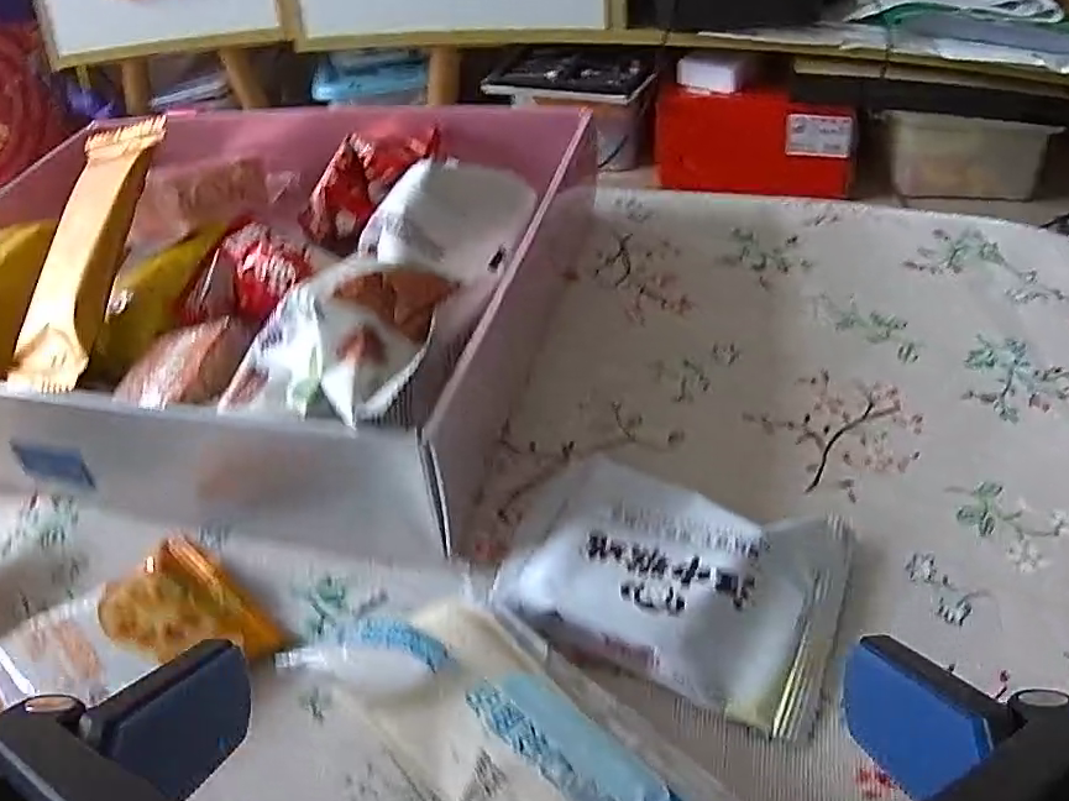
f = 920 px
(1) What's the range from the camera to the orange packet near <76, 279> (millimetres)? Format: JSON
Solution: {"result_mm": 275}
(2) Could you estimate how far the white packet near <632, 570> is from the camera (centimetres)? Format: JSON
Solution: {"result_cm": 21.3}
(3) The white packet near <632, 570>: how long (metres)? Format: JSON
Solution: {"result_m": 0.083}
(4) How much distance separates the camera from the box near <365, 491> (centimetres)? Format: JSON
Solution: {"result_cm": 22.0}
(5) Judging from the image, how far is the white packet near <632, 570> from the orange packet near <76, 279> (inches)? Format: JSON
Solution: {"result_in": 8.1}
